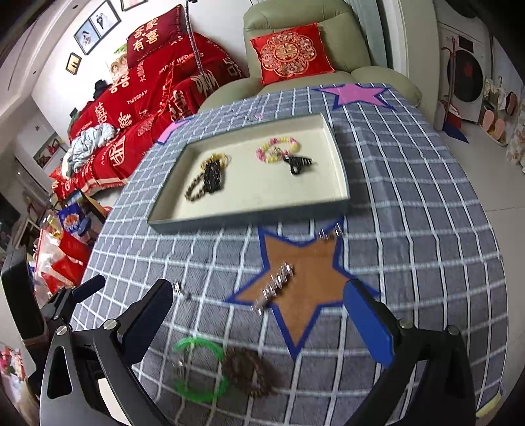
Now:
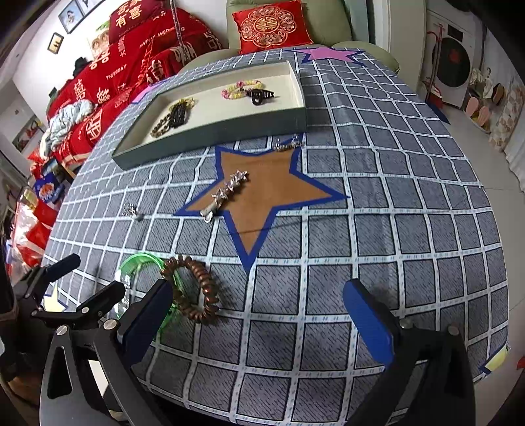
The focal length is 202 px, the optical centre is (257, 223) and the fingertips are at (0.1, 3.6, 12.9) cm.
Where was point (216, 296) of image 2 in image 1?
[268, 378]
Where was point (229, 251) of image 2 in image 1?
[278, 342]
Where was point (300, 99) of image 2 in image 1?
[342, 179]
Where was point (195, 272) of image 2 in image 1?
[250, 360]
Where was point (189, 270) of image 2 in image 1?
[245, 358]
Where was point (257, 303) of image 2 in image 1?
[301, 383]
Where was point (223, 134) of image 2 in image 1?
[267, 218]
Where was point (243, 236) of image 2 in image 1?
[291, 331]
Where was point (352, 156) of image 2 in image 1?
[389, 248]
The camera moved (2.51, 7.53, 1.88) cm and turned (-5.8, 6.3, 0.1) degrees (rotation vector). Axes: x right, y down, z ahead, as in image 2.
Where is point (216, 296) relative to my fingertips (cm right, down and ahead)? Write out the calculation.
Match in image 1: (268, 378)
Lens distortion: too large to triangulate
Depth: about 14.4 cm
Right of the camera: about -3.1 cm
Down from the camera: about 5.5 cm
Offset = (right, down, depth) - fingertips = (-3.1, 5.5, 14.4) - (0.1, 3.6, 12.9) = (-3.2, 1.9, 1.5) cm
Between the fingers? no
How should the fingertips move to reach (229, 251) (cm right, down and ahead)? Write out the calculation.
Match in image 1: (278, 342)
Lens distortion: too large to triangulate
Depth: about 16.6 cm
Right of the camera = (x - centre x) * depth / focal length = (229 - 257) * 16.6 / 202 = -2.3 cm
Down from the camera = (y - centre y) * depth / focal length = (251 - 223) * 16.6 / 202 = 2.3 cm
Offset = (right, down, depth) - fingertips = (-2.3, 2.3, 16.6) - (0.1, 3.6, 12.9) = (-2.4, -1.3, 3.7) cm
Between the fingers? no
